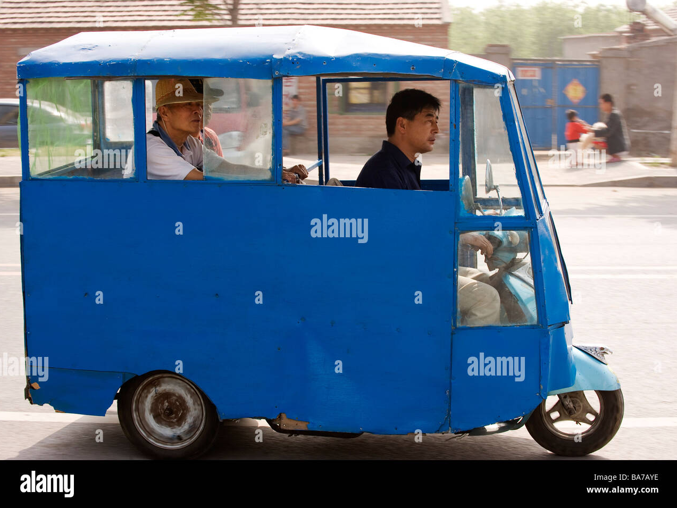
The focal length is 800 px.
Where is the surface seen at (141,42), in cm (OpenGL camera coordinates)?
(-94, 101, -379)

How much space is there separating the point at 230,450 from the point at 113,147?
1695mm

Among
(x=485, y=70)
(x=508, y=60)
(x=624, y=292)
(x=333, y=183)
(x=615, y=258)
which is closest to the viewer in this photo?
(x=485, y=70)

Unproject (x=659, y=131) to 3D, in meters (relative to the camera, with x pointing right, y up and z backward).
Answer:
(8.75, 3.35, -21.73)

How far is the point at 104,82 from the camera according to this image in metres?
3.80

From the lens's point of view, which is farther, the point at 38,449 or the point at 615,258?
the point at 615,258

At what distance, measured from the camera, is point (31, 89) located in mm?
3828

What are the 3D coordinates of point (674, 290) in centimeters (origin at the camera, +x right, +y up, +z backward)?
(315, -34, -747)

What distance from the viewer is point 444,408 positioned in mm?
3720

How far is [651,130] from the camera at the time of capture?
22.5 meters

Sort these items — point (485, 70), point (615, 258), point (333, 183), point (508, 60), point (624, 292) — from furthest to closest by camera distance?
point (508, 60), point (615, 258), point (624, 292), point (333, 183), point (485, 70)

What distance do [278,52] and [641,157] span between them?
60.6 feet

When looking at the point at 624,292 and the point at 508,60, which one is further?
the point at 508,60

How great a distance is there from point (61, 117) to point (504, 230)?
2.20 metres

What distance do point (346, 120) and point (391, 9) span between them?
342 cm

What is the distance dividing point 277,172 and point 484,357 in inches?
50.6

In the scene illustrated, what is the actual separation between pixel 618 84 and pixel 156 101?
67.9 ft

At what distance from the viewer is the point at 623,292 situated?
24.3 ft

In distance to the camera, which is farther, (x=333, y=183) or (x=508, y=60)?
(x=508, y=60)

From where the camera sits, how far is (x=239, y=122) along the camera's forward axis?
3750 millimetres

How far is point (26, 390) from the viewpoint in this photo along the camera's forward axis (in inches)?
160

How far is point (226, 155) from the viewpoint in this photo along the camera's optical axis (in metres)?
3.77

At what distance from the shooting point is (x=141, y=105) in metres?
3.79
